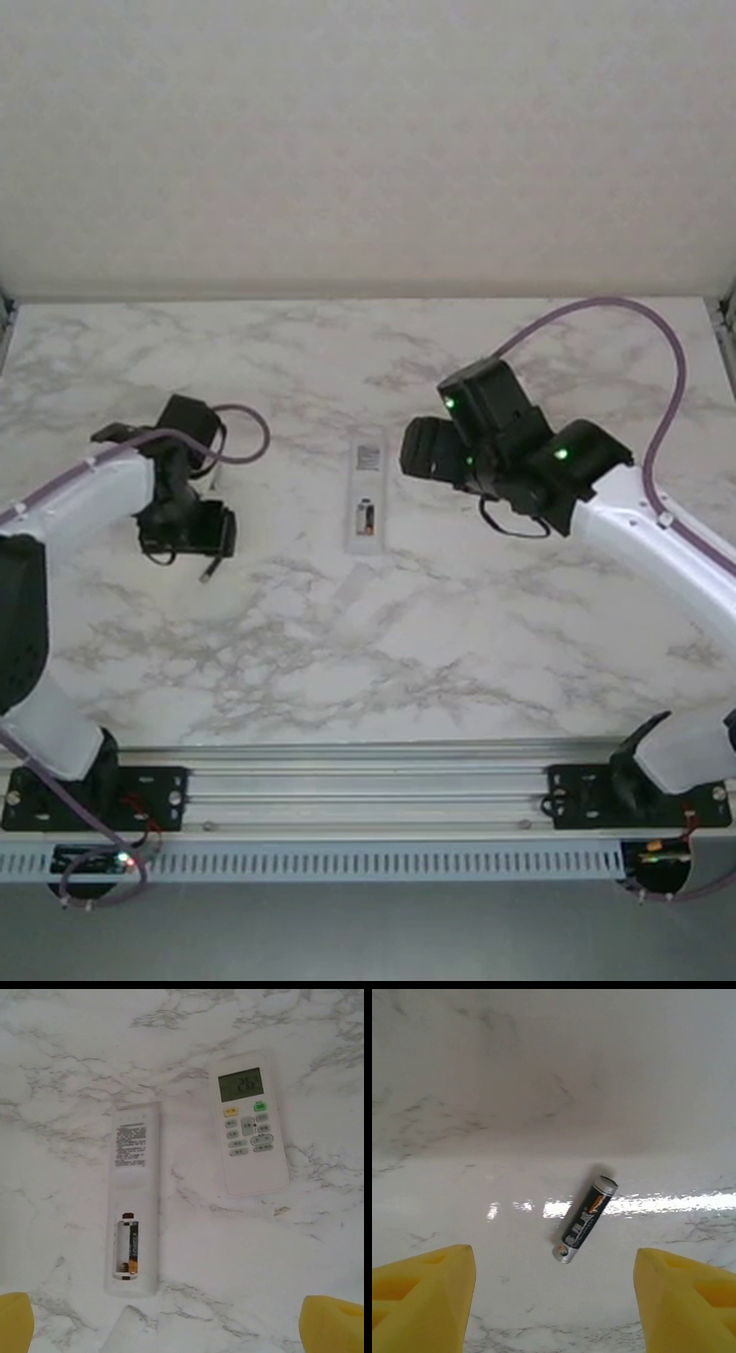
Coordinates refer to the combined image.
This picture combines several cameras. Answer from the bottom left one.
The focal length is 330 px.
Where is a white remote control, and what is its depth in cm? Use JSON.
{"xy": [132, 1173], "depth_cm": 31.3}
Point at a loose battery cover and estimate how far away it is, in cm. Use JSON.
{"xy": [118, 1336], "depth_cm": 30.6}
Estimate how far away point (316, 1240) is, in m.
0.271
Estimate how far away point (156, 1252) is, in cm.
30.2
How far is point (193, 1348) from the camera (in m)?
0.284
